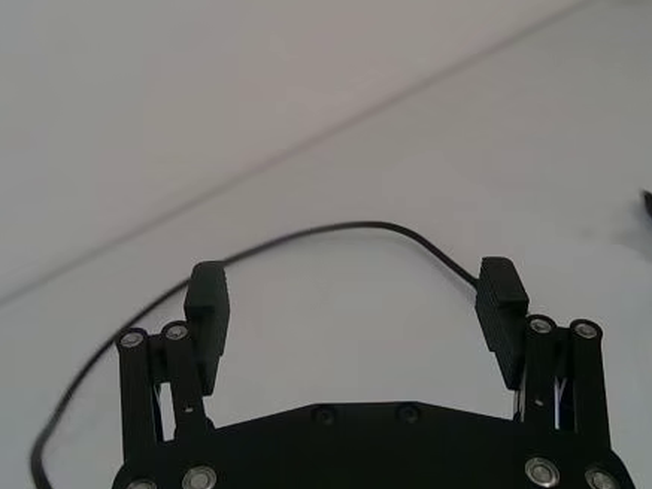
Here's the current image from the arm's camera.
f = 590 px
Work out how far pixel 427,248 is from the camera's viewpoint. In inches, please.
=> 15.7
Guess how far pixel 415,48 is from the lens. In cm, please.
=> 58.6
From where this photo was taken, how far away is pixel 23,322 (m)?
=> 0.409
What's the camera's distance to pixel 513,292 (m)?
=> 0.155
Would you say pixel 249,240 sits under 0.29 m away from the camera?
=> no
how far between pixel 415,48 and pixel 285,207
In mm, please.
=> 241
